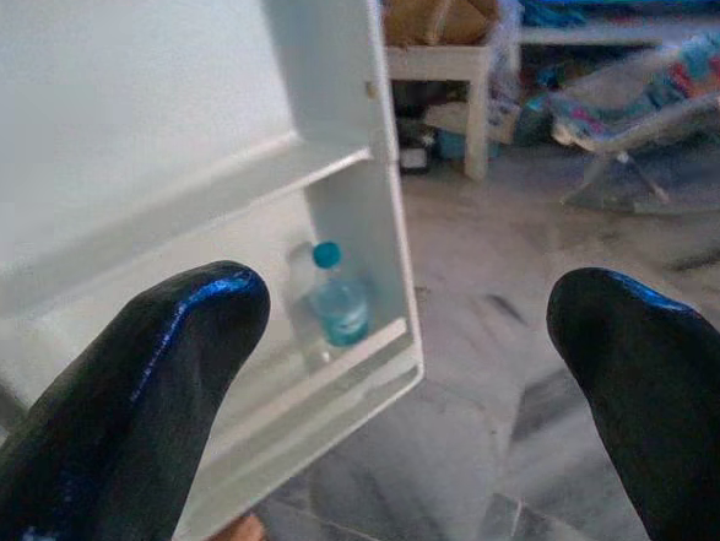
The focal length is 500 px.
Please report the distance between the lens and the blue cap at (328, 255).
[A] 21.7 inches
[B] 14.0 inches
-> [A] 21.7 inches
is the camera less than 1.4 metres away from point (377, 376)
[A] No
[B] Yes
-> [B] Yes
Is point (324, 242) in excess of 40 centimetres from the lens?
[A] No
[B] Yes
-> [B] Yes
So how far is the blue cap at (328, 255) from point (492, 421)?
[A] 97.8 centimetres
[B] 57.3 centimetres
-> [B] 57.3 centimetres
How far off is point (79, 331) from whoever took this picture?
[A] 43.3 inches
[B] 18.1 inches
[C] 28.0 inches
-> [B] 18.1 inches
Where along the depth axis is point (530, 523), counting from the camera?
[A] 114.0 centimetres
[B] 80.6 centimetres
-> [B] 80.6 centimetres
